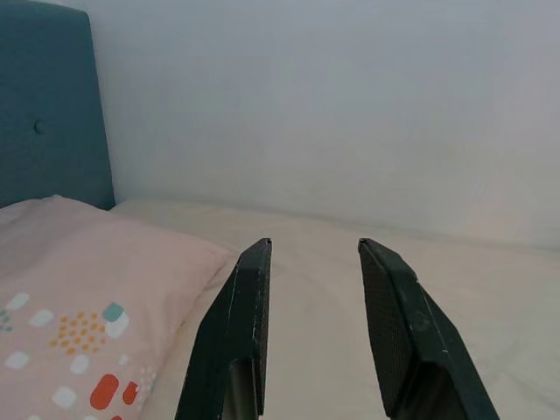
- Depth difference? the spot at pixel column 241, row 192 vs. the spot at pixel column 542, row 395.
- 15.0 inches
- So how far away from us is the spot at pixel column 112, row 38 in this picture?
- 32.1 inches
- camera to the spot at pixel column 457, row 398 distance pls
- 2.4 inches
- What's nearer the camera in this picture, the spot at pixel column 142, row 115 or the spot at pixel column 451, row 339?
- The spot at pixel column 451, row 339
